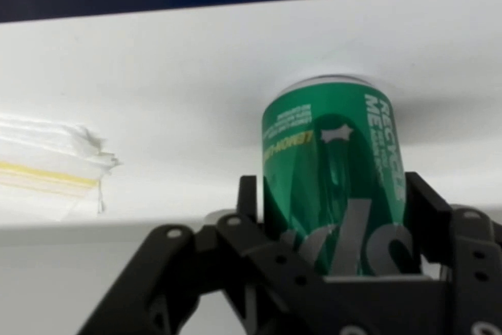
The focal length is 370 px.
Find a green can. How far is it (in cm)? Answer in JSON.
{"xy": [335, 187], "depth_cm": 12.9}
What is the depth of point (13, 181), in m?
0.240
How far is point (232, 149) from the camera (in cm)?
20.8
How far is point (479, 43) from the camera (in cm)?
13.2
